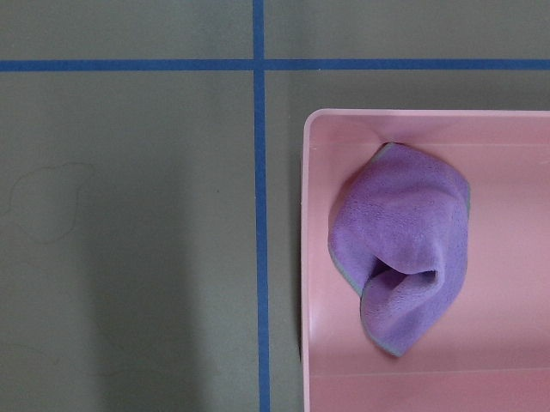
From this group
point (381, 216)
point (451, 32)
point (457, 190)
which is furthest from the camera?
point (451, 32)

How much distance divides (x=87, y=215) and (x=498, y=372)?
1.388ft

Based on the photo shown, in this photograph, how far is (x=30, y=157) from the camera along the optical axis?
36.5 centimetres

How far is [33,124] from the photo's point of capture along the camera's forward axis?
0.364 m

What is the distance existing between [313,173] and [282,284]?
11.0 centimetres

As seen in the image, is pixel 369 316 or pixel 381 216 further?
pixel 369 316

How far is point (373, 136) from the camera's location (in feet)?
1.166

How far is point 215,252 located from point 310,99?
0.560ft

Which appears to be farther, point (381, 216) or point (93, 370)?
point (93, 370)

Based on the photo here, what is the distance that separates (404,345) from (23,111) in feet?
1.357

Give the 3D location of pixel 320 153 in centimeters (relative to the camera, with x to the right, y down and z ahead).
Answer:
(4.2, -4.9, 37.3)

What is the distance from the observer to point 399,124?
30.5 cm

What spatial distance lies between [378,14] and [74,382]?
452 millimetres

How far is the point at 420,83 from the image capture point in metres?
0.382

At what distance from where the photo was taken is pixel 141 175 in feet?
1.214

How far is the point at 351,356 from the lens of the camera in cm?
38.1

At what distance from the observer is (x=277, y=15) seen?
0.373 metres

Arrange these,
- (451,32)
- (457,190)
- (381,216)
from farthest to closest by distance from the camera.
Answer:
(451,32)
(457,190)
(381,216)

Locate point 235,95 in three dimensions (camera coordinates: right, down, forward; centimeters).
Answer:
(-3.8, -10.2, 37.2)

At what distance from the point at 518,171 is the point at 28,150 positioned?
0.464 meters

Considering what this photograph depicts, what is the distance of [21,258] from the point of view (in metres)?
0.367

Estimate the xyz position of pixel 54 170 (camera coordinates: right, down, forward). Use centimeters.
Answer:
(-20.4, -3.2, 36.6)

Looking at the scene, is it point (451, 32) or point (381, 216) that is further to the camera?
point (451, 32)
